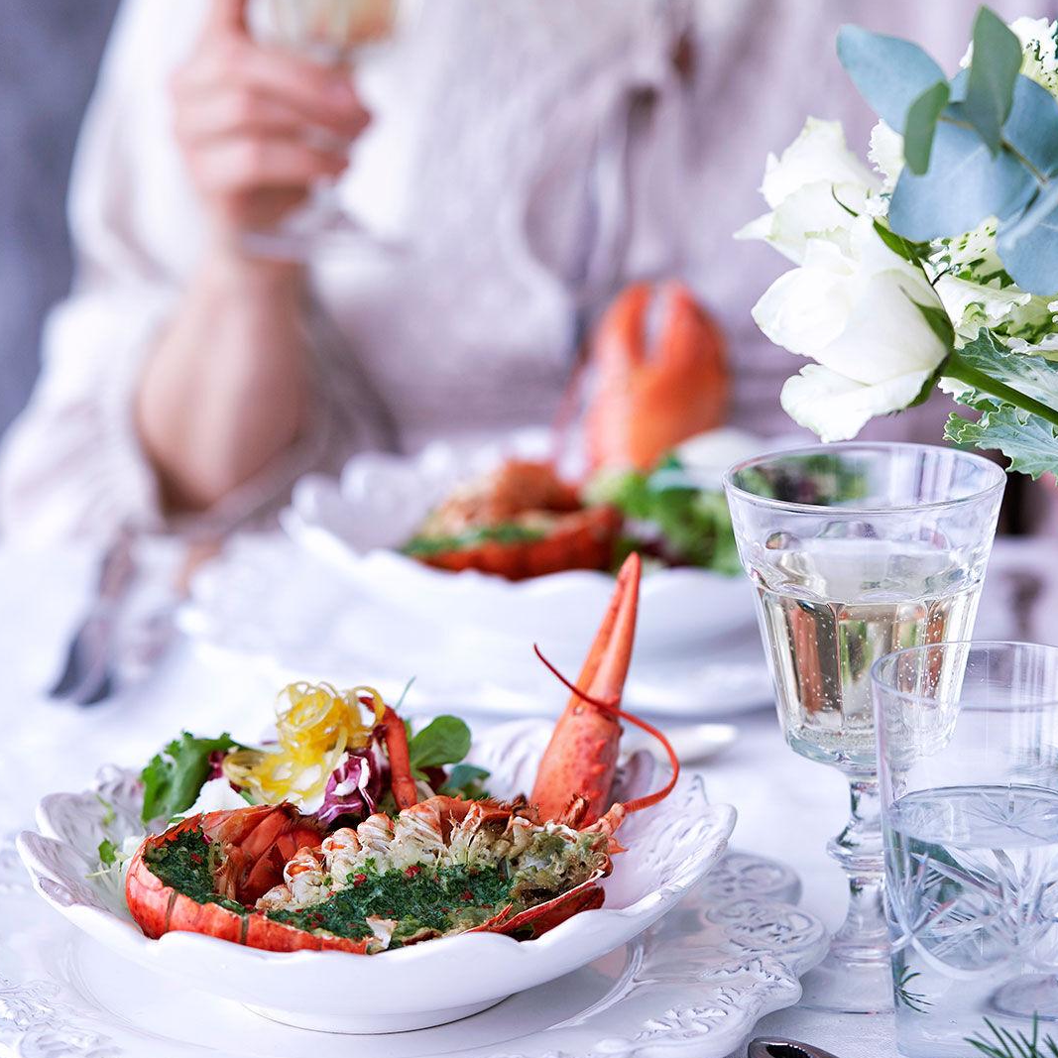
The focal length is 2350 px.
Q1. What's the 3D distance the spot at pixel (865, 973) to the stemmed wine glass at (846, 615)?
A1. 10.1 centimeters

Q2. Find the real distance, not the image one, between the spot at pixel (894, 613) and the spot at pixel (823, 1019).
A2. 11.2 centimeters

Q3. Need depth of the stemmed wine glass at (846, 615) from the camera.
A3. 64.3 centimeters

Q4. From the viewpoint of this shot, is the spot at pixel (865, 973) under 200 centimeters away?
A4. yes

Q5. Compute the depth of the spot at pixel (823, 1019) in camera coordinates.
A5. 63.4 centimeters

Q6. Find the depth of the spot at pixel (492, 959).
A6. 58.2 centimeters

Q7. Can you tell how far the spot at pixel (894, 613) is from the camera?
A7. 64.3 centimeters

